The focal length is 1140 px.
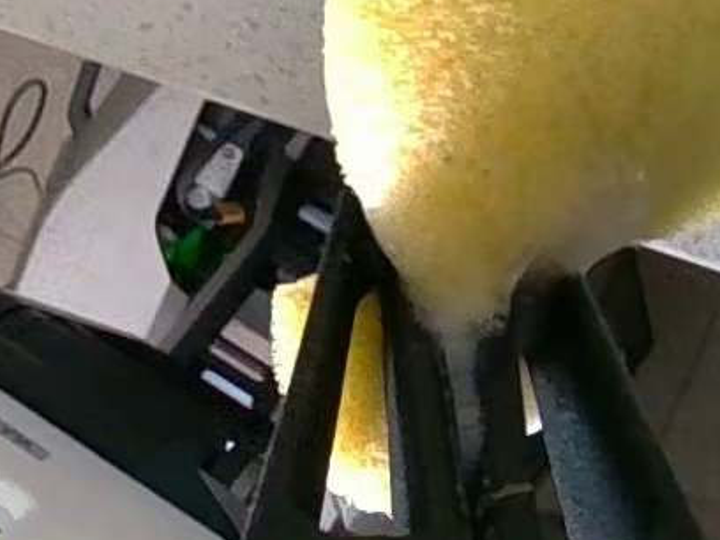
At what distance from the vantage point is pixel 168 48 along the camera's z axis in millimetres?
319

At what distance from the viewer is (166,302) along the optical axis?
1169 millimetres

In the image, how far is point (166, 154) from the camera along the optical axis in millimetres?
1102

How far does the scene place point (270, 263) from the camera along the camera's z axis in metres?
1.050

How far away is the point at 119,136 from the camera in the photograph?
1110mm

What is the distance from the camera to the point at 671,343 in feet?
4.122

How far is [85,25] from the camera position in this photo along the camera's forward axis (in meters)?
0.325
